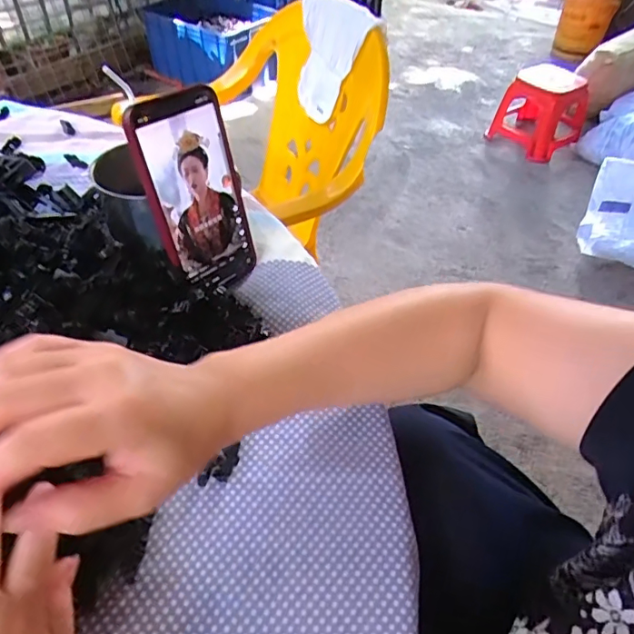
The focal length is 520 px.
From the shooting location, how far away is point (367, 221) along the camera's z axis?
1600 mm

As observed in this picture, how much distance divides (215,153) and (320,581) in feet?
1.001

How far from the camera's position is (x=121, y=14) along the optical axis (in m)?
1.690

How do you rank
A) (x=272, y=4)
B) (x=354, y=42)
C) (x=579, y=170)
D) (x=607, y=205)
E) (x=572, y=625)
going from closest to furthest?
(x=572, y=625), (x=354, y=42), (x=272, y=4), (x=607, y=205), (x=579, y=170)

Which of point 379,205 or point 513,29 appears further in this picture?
point 513,29

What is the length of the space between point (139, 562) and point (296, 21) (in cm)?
80.5

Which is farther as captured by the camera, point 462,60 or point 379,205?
point 462,60

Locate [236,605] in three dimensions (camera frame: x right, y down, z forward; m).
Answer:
(-0.045, 0.161, 0.291)

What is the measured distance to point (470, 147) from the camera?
74.25 inches

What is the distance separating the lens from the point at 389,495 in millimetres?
338

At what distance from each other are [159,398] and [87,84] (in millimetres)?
1905

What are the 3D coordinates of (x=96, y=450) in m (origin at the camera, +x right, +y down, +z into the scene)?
(-0.092, 0.056, 0.218)

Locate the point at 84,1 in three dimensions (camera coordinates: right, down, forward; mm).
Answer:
(-759, -1028, 1701)

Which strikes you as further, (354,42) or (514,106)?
(514,106)

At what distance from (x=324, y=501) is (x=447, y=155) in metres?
1.710

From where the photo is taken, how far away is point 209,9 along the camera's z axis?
5.427 ft

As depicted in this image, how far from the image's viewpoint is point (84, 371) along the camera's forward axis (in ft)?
0.746

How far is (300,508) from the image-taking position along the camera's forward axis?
12.92 inches

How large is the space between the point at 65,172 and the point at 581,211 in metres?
1.751

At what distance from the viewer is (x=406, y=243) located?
1625 mm

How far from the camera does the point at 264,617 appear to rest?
28.7 cm

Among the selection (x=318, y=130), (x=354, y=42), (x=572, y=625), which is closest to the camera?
(x=572, y=625)

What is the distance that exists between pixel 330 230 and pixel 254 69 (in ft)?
2.017
